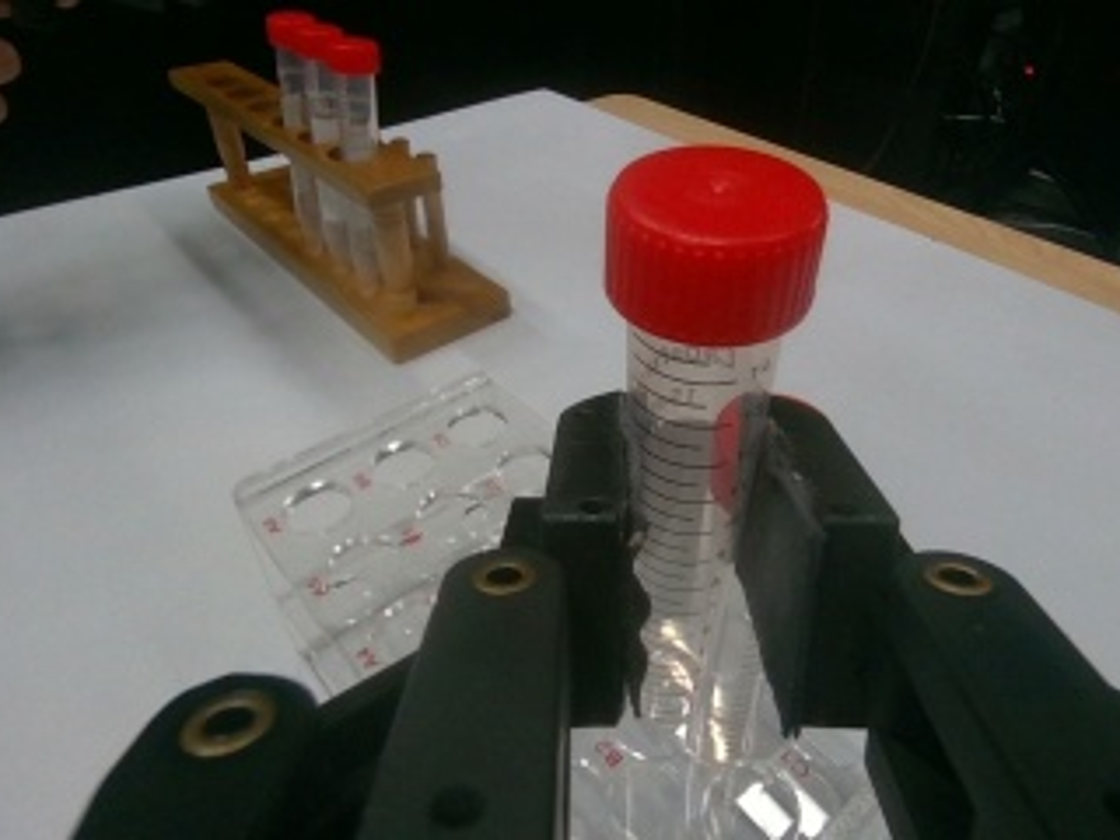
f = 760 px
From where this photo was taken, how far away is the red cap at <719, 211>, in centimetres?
About 5.8 centimetres
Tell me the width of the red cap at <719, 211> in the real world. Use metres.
About 0.017 metres
